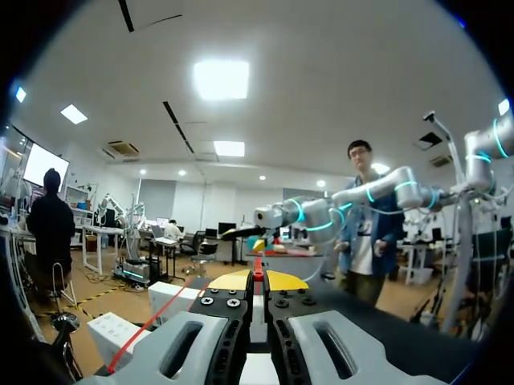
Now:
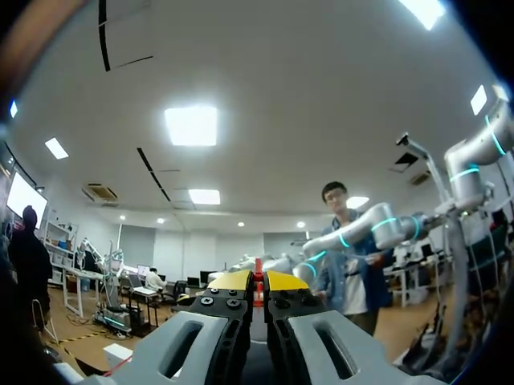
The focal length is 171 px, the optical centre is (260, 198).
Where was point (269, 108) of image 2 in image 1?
[301, 66]
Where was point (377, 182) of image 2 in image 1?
[399, 154]
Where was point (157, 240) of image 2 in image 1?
[177, 192]
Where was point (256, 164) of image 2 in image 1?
[284, 119]
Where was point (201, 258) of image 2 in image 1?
[221, 210]
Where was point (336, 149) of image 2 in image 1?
[363, 114]
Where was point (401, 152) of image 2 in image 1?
[426, 131]
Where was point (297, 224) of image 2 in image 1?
[317, 183]
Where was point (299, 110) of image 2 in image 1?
[330, 71]
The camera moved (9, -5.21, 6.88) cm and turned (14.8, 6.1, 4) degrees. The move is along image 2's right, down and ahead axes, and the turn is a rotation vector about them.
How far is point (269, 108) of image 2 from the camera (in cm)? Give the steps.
In image 1: (301, 66)
Lens distortion: too large to triangulate
Depth by eye ≈ 166.4 cm
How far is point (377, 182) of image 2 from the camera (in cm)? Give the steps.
In image 1: (399, 154)
Lens distortion: too large to triangulate
Depth by eye ≈ 324.9 cm
